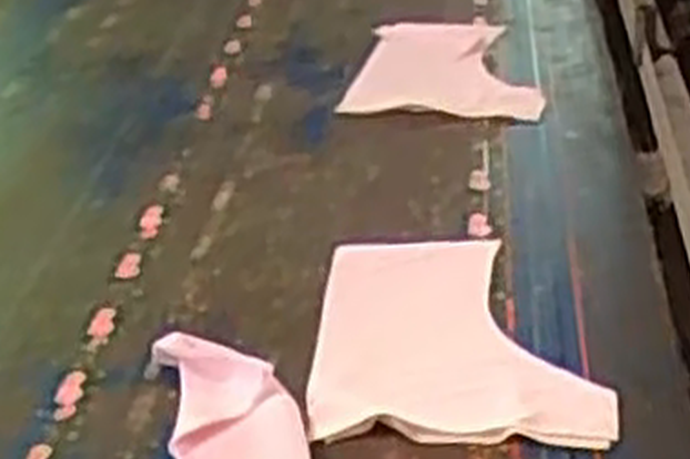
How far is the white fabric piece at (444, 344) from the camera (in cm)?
84.5
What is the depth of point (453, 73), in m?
1.270
